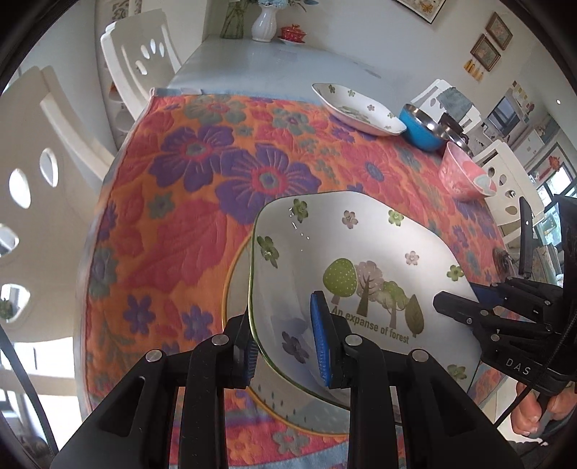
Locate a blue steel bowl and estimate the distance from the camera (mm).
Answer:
[424, 130], 328 mm

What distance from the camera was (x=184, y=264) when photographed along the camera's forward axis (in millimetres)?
165

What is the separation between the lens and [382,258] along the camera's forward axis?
0.18 meters

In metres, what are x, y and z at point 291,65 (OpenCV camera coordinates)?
(0.016, -0.486, 0.474)

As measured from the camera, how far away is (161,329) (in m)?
0.14

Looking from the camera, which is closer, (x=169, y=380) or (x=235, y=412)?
(x=169, y=380)

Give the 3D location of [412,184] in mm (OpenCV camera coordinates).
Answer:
(200, -88, 303)

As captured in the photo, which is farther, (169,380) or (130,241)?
(130,241)

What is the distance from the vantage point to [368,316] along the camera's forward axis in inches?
5.60

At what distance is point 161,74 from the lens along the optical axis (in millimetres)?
387

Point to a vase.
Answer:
[265,23]

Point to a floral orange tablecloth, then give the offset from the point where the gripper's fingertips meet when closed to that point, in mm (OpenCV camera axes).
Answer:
(202, 188), offset (-82, -86, 71)

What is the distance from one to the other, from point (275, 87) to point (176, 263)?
37.9 centimetres

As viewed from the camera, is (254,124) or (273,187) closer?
(273,187)

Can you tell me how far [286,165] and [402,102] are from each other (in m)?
0.65

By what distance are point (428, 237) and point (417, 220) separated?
99mm

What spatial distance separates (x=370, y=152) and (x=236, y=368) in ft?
1.12

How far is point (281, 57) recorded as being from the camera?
0.50 metres

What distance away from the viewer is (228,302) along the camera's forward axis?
13.2 cm

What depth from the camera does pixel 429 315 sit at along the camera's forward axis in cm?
14.8

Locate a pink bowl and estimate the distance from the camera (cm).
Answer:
[463,177], 28.5 cm
